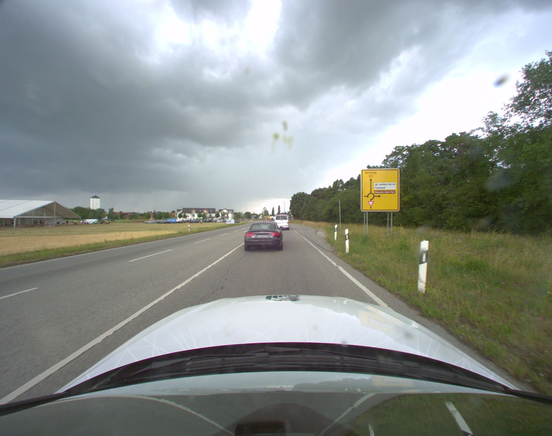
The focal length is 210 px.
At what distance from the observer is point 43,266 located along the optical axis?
24.0ft

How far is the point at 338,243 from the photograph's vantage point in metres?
10.9

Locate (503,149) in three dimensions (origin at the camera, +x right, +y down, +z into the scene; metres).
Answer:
(11.80, -3.52, 10.87)

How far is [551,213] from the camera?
10.3m

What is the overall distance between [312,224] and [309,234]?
20.9 metres

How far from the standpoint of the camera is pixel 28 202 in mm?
62146

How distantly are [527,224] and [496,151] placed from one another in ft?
14.2

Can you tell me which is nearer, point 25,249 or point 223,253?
point 223,253

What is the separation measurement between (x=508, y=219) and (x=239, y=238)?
1709 cm

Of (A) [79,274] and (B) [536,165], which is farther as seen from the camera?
(B) [536,165]

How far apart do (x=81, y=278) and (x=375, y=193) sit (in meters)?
15.2

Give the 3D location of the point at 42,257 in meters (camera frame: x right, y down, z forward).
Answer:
(-10.16, 1.72, 8.84)

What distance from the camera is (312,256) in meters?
8.04

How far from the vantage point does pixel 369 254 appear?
8.13 metres

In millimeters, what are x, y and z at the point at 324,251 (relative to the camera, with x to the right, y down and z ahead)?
(2030, 1525, 9311)

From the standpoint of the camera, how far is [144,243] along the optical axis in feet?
47.1

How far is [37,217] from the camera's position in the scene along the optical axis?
64779 mm

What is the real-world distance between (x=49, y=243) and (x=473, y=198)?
30.5m

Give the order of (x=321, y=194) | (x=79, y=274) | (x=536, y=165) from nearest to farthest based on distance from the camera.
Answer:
(x=79, y=274) < (x=536, y=165) < (x=321, y=194)

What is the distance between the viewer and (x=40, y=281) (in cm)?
538

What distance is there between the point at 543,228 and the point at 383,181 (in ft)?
27.0

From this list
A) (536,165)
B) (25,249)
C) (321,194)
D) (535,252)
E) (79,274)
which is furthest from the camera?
(321,194)

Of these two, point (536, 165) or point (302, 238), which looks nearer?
point (536, 165)
